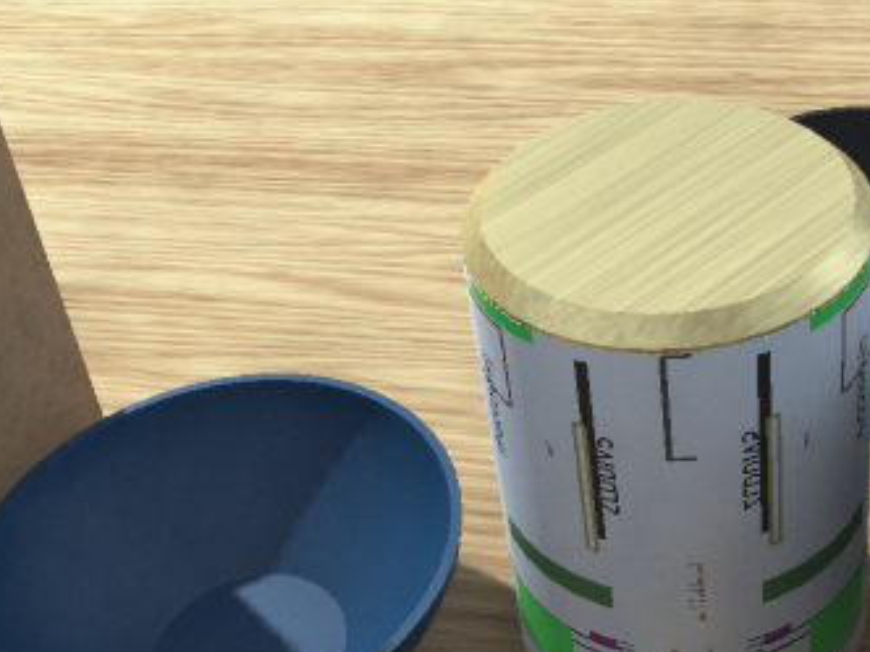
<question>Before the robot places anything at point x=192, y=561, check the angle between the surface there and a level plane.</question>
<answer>About 39 deg</answer>
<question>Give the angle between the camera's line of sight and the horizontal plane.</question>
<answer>About 38 deg</answer>
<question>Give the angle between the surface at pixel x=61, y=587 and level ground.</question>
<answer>About 49 deg</answer>
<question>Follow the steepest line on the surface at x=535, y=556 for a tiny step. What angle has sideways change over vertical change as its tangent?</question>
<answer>About 0 deg</answer>
